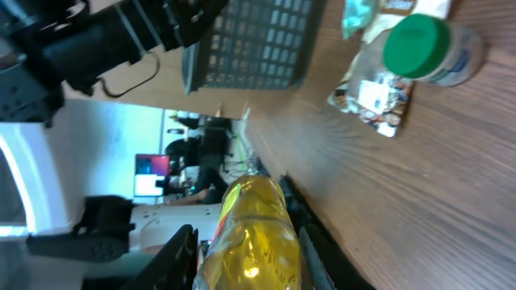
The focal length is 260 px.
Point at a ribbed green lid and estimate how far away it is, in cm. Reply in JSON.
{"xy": [416, 48], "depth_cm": 27.5}
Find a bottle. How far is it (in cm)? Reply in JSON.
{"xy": [434, 47], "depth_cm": 25.7}
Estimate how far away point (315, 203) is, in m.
0.558
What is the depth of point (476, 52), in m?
0.275
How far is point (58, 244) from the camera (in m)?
0.387
